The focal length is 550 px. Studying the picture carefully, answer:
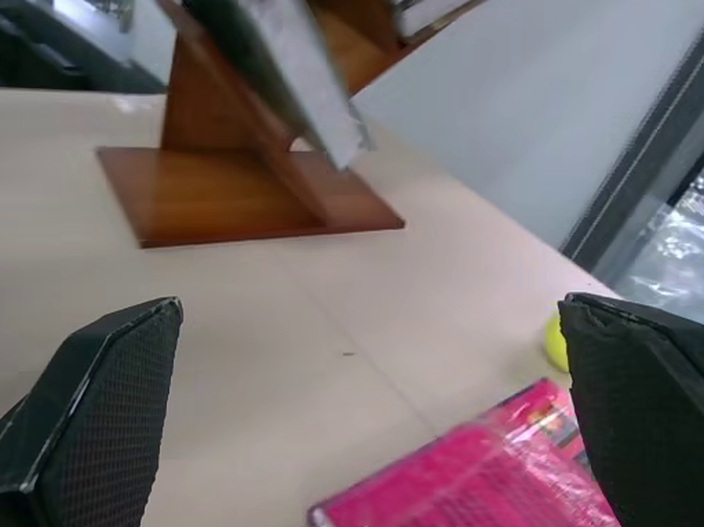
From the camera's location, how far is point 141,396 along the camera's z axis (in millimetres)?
81

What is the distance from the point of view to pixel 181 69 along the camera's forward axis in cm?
52.0

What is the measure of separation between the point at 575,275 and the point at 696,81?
0.37m

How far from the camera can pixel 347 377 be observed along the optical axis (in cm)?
38.9

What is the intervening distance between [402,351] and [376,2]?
28.6 cm

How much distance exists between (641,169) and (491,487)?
695 mm

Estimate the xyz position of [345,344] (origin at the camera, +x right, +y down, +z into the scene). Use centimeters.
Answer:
(-0.6, 6.3, 41.7)

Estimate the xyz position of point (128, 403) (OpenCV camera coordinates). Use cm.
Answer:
(-3.2, 2.0, 7.6)

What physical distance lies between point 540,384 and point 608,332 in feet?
1.15

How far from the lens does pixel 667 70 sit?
0.80m

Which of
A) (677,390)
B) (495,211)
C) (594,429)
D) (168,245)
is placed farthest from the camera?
(495,211)

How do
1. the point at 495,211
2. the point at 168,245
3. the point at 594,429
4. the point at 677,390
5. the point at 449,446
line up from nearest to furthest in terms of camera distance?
the point at 677,390
the point at 594,429
the point at 449,446
the point at 168,245
the point at 495,211

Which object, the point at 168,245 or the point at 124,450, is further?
the point at 168,245

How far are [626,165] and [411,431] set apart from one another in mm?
663

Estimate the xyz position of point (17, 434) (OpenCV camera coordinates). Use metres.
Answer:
(-0.038, 0.020, 0.059)

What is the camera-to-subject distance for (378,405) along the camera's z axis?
1.237 feet

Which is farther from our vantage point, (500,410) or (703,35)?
(703,35)

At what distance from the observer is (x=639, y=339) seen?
7.8cm

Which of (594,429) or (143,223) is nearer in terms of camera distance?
(594,429)

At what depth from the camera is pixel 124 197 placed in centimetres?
45.7

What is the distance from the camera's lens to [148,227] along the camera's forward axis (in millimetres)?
435

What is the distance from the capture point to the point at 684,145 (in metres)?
0.83

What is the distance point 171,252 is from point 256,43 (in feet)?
0.60
